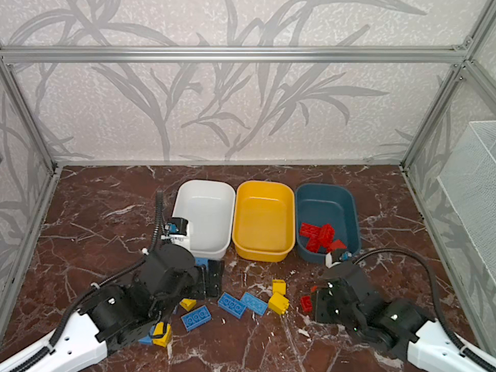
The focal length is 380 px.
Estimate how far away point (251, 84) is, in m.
1.055
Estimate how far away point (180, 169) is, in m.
1.220
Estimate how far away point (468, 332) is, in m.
0.886
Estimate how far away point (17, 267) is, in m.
1.045
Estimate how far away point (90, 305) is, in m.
0.519
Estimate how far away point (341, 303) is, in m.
0.641
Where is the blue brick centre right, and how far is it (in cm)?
(249, 300), 93.0 cm
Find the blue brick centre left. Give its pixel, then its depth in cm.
(230, 303), 90.7 cm
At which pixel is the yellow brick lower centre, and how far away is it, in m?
(278, 301), 0.903 m
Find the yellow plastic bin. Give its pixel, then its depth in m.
(264, 213), 1.085 m
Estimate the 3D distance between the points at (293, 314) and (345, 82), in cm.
64.6
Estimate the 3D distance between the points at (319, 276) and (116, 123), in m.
0.738
